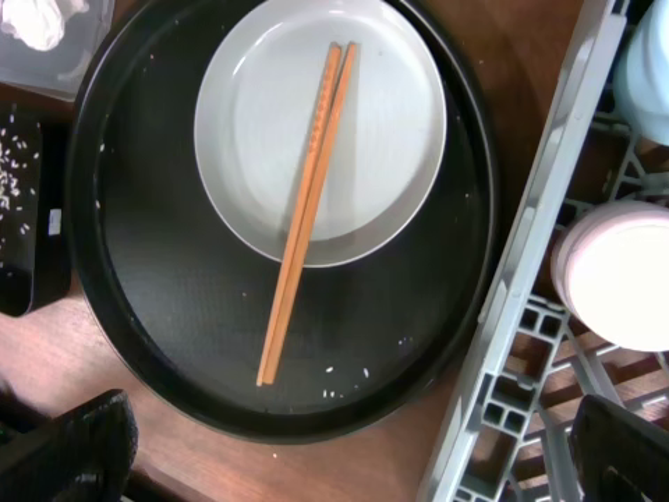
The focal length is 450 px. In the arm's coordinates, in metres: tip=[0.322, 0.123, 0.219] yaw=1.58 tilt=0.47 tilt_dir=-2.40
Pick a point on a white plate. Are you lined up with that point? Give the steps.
White plate: at (259, 89)
Spot straight below the gripper: (454, 275)
Offset right in the image ≈ -0.146 m
Offset up in the image ≈ 0.132 m
Image right, in the arm's axes = (cos(yaw), sin(yaw)) = (cos(1.58), sin(1.58)) = (-0.009, 1.000)
Image up, in the arm's axes = (-sin(yaw), cos(yaw)) = (-1.000, -0.009)
Move = offset right * image right + offset up * image up = -0.146 * (-0.009, 1.000) + 0.132 * (-1.000, -0.009) = (-0.131, -0.147) m
Target = tip + move = (0.322, 0.123) + (-0.131, -0.147) = (0.191, -0.024) m
Length of the move = sqrt((-0.131)^2 + (-0.147)^2) = 0.197 m
Lined up (within 0.02 m)? 0.197 >= 0.02, so no
